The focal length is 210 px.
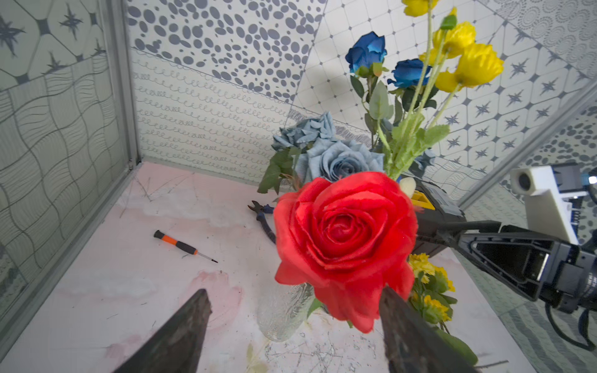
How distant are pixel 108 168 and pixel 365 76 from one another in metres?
0.621

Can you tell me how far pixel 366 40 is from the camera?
1.042ft

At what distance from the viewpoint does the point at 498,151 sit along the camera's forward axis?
28.86 inches

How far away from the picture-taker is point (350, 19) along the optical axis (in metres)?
0.465

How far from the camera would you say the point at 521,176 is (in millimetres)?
258

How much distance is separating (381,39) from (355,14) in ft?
0.665

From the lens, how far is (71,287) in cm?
34.6

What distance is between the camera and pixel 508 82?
1.914 ft

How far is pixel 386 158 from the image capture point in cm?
25.1

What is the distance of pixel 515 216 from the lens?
2.352 ft

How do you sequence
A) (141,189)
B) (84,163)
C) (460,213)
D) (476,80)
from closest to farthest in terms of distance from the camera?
(476,80)
(84,163)
(141,189)
(460,213)

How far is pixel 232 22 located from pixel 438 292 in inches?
33.25

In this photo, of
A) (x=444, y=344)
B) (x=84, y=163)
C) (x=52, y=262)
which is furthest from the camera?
(x=84, y=163)

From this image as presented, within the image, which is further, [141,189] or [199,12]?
[141,189]

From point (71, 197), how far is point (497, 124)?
1142mm

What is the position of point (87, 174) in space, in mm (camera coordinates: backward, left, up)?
(-449, 446, 14)

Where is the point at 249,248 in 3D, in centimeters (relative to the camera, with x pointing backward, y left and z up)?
(-51.3, 11.0, -15.5)

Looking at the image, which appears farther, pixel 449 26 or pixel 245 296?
pixel 245 296

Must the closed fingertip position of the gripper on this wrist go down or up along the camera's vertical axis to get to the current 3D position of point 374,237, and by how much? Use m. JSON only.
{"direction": "up", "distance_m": 0.023}

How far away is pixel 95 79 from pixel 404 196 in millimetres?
586

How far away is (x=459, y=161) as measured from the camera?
747mm

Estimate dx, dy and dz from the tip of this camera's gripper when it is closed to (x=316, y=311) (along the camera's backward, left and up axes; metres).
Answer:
(-0.368, -0.049, -0.219)

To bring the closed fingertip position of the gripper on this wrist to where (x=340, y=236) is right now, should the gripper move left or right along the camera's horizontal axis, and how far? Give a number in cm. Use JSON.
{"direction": "right", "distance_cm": 2.5}

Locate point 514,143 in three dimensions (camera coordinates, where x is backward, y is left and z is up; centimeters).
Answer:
(-71.6, -75.4, 12.3)

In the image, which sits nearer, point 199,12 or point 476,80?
point 476,80

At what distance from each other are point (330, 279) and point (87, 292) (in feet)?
1.484

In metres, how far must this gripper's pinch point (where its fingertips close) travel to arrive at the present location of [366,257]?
0.042
